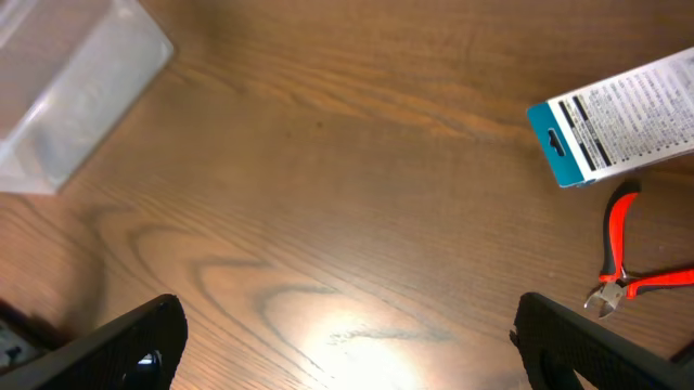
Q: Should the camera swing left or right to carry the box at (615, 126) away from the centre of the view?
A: left
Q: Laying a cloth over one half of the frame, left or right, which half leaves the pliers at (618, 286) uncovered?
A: left
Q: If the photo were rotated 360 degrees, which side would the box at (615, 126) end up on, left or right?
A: right
